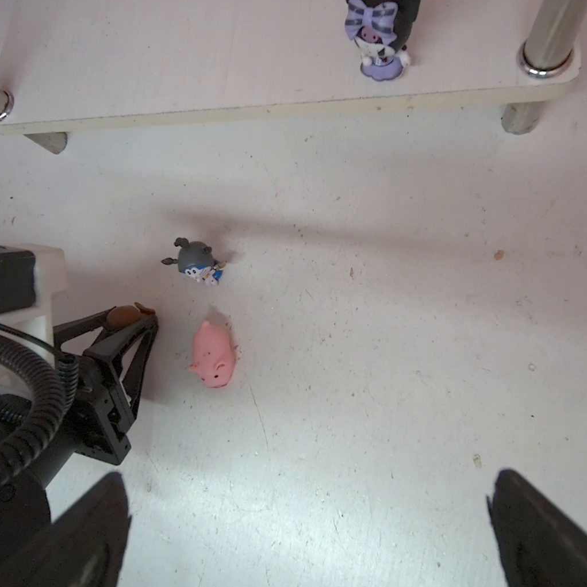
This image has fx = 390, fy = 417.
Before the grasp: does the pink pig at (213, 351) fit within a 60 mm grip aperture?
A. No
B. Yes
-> B
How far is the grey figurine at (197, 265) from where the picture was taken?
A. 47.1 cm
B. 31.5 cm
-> B
